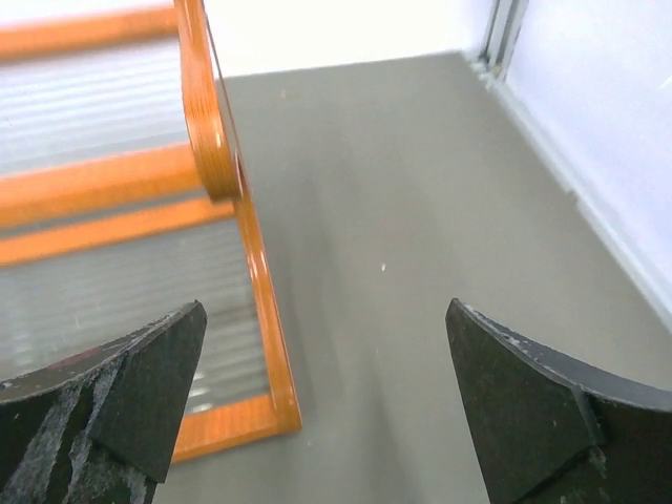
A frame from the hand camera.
measured depth of the point at (316, 305)	286 mm.
further back: the point at (227, 355) or the point at (481, 410)	The point at (227, 355).
nearer item, the point at (197, 133) vs the point at (49, 407)	The point at (49, 407).
the point at (614, 177) vs the point at (302, 93) farther	The point at (302, 93).
the point at (197, 133) distance from the point at (302, 93)	367 mm.
